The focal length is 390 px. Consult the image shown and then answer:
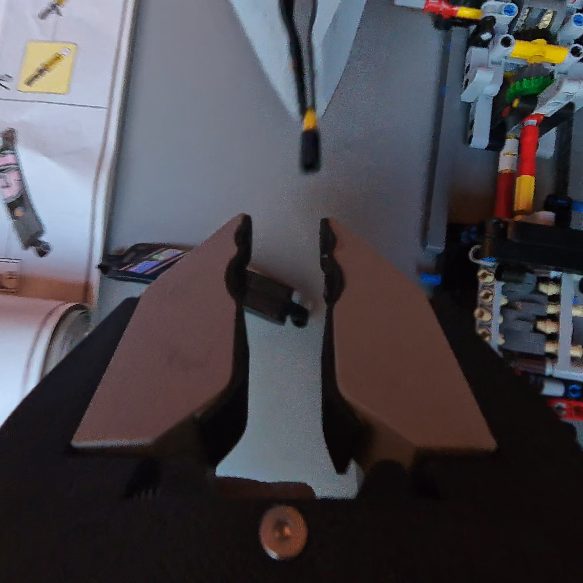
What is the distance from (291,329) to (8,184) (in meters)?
0.158

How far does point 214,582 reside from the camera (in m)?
0.049

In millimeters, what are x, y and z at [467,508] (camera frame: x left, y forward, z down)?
(-25, 59, 30)

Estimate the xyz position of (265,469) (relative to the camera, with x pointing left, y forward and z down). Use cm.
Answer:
(1.2, 19.1, 8.1)

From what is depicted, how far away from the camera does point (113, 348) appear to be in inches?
3.22

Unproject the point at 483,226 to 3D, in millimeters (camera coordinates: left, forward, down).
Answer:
(-75, 153, -27)

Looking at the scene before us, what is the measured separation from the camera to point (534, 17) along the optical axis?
0.184 meters

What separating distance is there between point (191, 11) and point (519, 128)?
0.180 meters

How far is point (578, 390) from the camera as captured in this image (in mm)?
167

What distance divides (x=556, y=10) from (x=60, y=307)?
0.866ft

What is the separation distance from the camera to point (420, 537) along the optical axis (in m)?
0.053

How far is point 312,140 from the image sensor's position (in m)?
0.131

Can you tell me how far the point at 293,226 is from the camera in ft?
0.644

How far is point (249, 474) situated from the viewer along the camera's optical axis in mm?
191

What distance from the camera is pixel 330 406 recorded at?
76 mm
